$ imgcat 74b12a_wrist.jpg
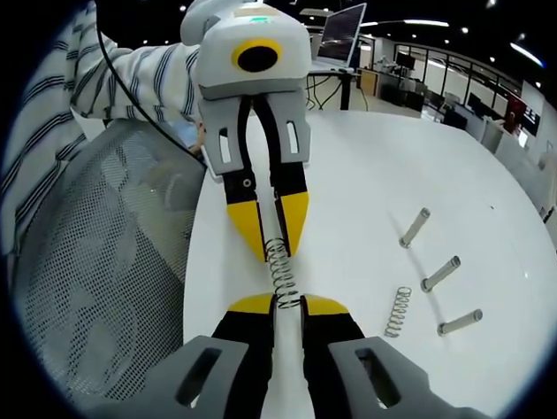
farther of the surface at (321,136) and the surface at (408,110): surface at (408,110)
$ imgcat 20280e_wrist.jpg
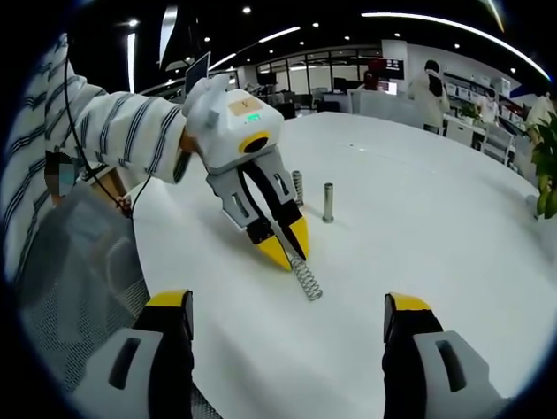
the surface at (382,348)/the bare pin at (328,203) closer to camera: surface at (382,348)
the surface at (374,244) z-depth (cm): 21.7
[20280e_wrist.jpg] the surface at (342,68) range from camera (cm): 419.8
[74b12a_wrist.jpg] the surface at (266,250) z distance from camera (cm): 13.8
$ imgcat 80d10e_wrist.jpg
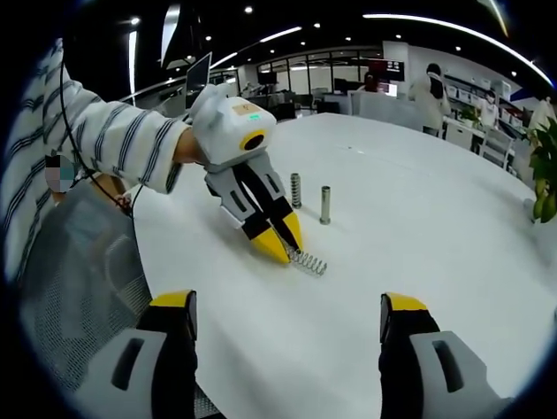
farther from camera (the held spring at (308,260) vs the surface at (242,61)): surface at (242,61)
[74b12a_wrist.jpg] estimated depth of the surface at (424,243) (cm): 18.6
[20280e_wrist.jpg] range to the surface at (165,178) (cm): 22.0
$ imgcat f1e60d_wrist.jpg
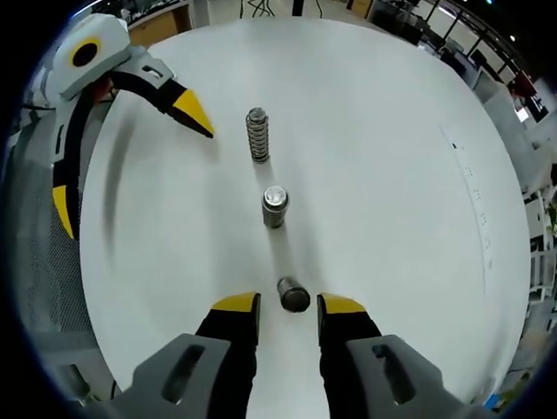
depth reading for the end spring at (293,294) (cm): 8.4
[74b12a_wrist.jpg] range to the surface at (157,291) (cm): 17.3
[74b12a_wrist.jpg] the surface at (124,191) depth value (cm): 17.7
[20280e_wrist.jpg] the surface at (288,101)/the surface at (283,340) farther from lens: surface at (288,101)
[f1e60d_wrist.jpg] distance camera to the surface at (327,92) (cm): 19.9
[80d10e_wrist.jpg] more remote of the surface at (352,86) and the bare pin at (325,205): surface at (352,86)
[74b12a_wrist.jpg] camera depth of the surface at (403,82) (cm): 311.3
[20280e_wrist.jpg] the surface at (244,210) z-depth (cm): 18.6
